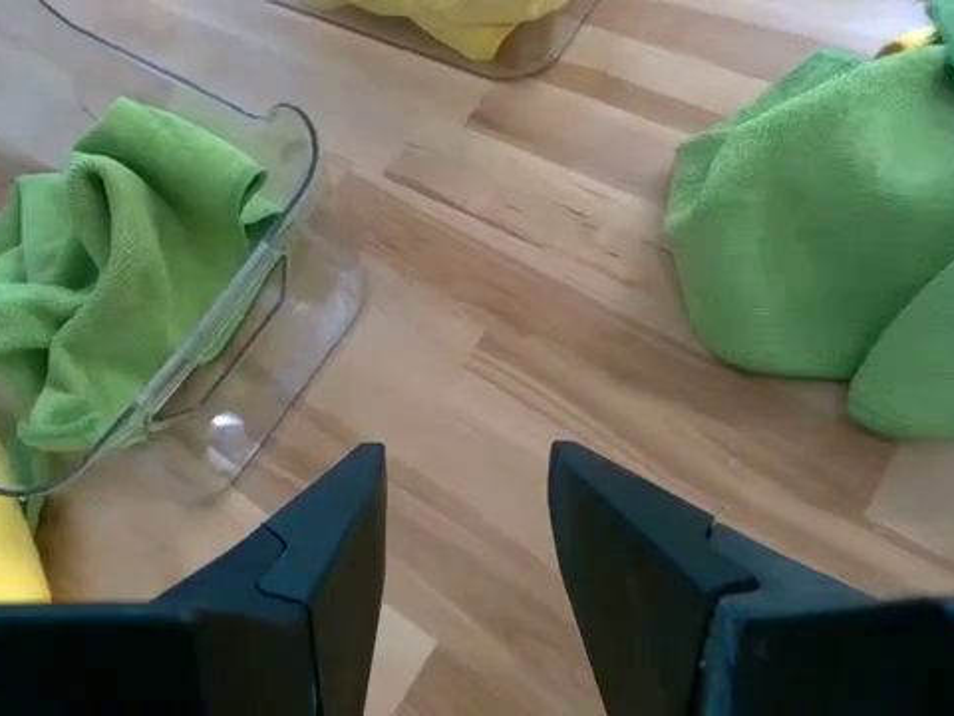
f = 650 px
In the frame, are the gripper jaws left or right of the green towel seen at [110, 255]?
right
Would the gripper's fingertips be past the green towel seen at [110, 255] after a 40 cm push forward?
yes
